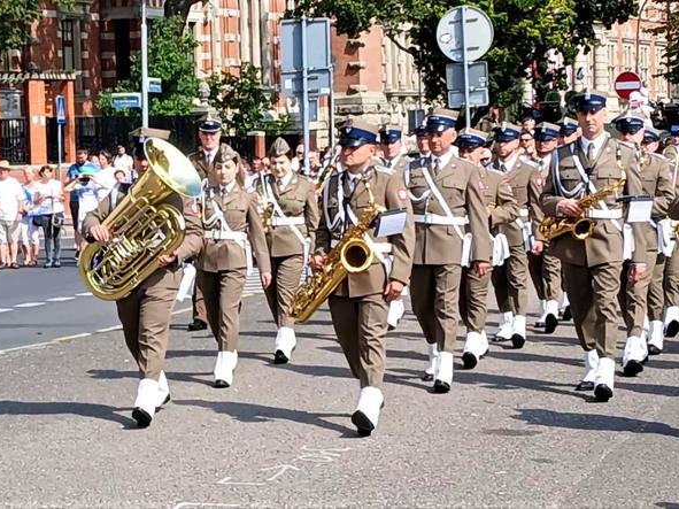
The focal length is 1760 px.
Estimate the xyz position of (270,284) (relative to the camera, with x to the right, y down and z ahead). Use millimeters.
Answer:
(-595, 258, 15207)

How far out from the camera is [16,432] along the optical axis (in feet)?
36.8

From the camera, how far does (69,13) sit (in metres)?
53.2

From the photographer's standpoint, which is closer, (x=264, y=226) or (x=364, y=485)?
(x=364, y=485)

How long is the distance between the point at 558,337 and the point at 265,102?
33454mm

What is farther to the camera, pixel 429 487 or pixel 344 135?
pixel 344 135

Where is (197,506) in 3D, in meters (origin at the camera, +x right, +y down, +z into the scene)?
(-0.72, 1.27, 8.89)

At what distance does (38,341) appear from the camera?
1712 centimetres

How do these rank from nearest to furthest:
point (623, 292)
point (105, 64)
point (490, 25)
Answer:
point (623, 292), point (490, 25), point (105, 64)

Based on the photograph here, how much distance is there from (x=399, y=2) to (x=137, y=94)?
11264 mm

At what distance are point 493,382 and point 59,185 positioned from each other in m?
17.9

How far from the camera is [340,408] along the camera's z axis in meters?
12.1

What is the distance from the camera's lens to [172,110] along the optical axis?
44566mm

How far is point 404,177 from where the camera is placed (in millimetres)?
13449

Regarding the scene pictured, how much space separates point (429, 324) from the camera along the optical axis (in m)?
13.3

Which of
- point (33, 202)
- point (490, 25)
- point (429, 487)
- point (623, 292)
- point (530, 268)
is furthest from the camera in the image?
point (33, 202)

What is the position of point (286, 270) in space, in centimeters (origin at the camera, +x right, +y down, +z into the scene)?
(-47, 14, 1564)

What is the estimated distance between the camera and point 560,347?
15.7m

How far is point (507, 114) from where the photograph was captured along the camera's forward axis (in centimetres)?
5541

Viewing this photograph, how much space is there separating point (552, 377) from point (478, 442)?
313 cm

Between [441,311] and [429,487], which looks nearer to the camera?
[429,487]

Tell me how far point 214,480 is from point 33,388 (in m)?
4.11

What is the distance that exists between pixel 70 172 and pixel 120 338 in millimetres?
13960
